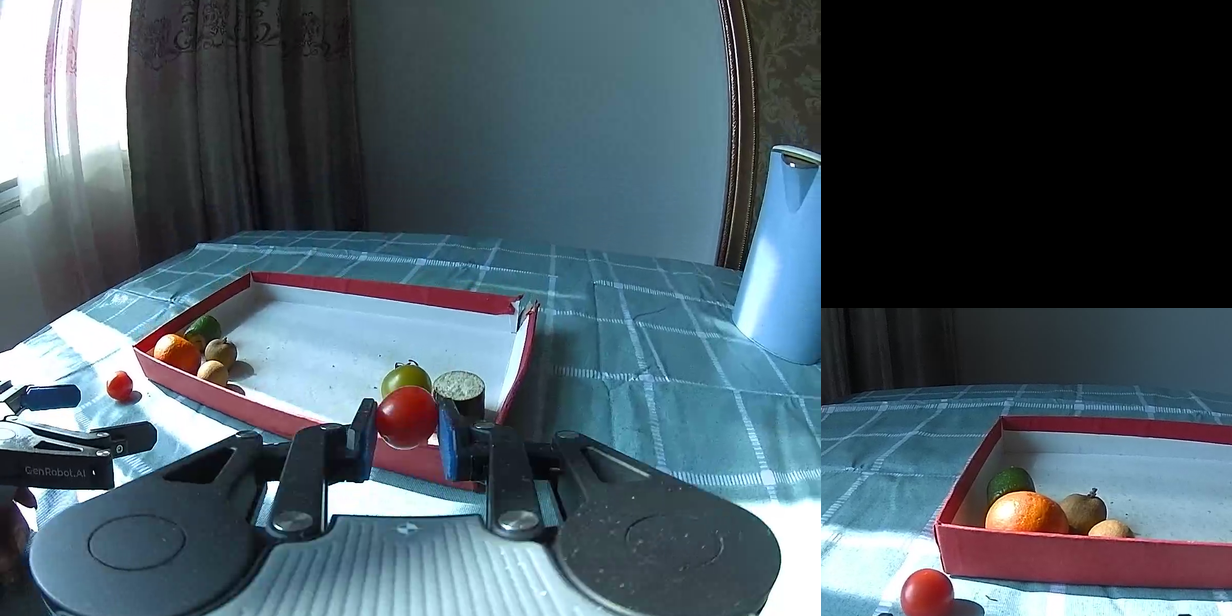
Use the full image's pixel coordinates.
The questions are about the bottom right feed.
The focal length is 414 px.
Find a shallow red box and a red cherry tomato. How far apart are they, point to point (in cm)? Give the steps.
Shallow red box: at (1178, 560), depth ~ 19.8 cm
Red cherry tomato: at (927, 595), depth ~ 18.7 cm
Difference in the image plane ~ 12.3 cm
Depth difference = 19.8 - 18.7 = 1.1 cm
Distance = sqrt(difference in the image plane**2 + depth difference**2) = sqrt(12.3**2 + 1.1**2) = 12.3 cm
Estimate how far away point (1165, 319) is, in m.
1.023
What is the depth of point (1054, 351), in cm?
118.3
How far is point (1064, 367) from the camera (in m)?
1.199
